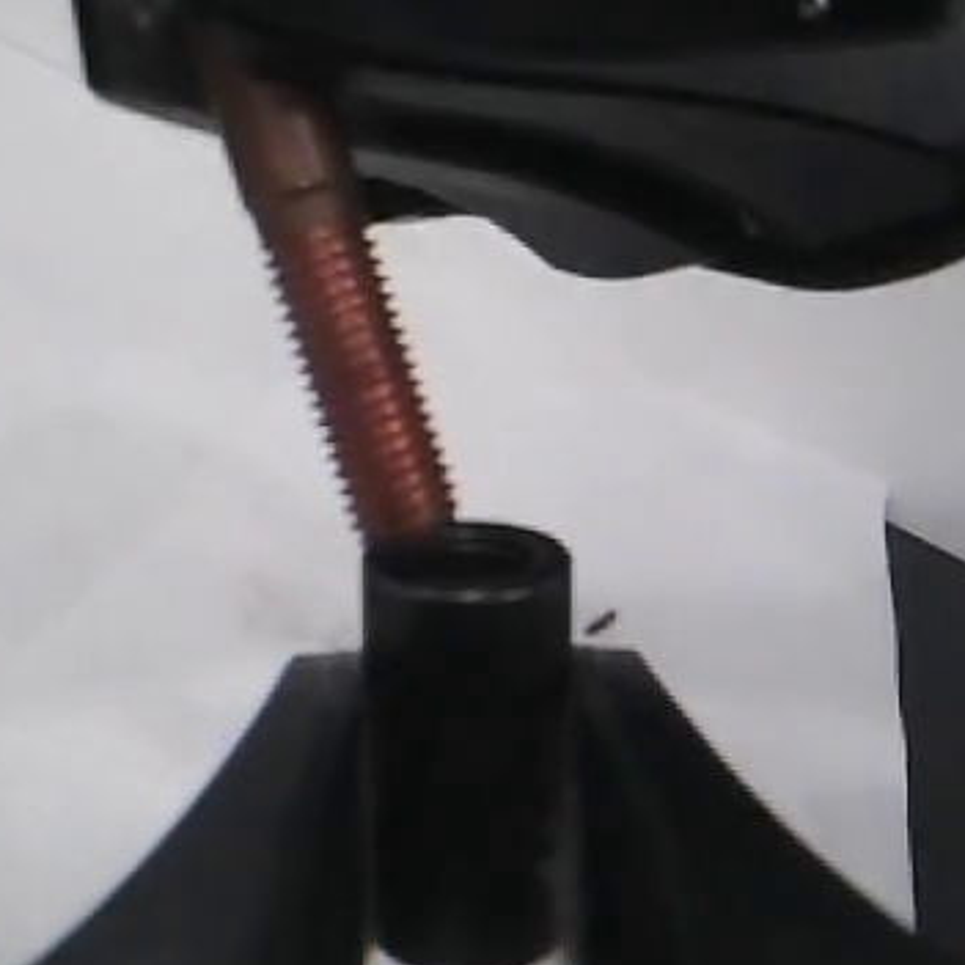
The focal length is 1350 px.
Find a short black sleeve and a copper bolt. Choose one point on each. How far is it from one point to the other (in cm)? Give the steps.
Short black sleeve: pixel (471, 765), depth ≈ 10.4 cm
Copper bolt: pixel (350, 336), depth ≈ 11.4 cm
Gap in the image plane ≈ 3.5 cm
Depth gap = 11.4 - 10.4 = 1.0 cm
Straight-line distance = √(gap in the image plane² + depth gap²) = √(3.5² + 1.0²) = 3.6 cm
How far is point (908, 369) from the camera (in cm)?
62.9
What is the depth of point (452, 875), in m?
0.10
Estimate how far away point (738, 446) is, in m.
0.67
